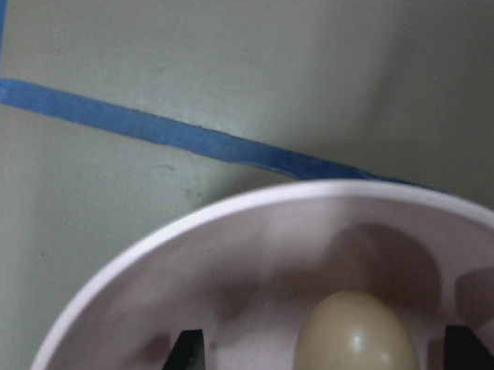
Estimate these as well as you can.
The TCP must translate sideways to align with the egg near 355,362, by 0.009 metres to the right.
